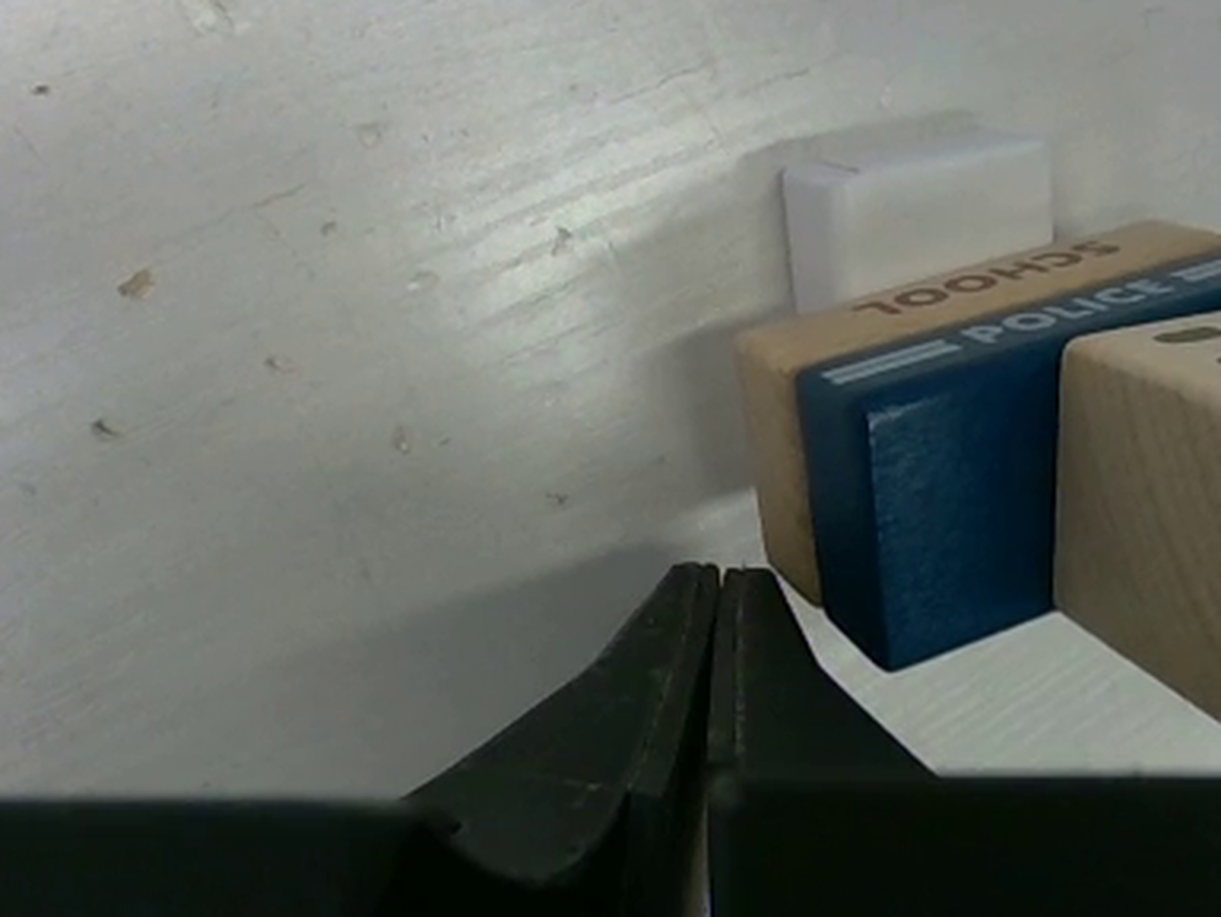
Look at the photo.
Could you estimate how far the tan block at column 775, row 353 is from the camera?
A. 215 mm B. 127 mm C. 75 mm
=> B. 127 mm
Which is closer: the small white block at column 880, row 220, the blue POLICE slab?
A. the blue POLICE slab B. the small white block
=> A. the blue POLICE slab
How long is the small white block at column 880, row 220 in reality?
A. 225 mm B. 60 mm C. 116 mm D. 31 mm
=> D. 31 mm
Grasp planning: width of the small white block at column 880, row 220?
=> 14 mm
What's the distance between the blue POLICE slab at column 930, row 426 and the tan block at column 775, row 353?
=> 20 mm
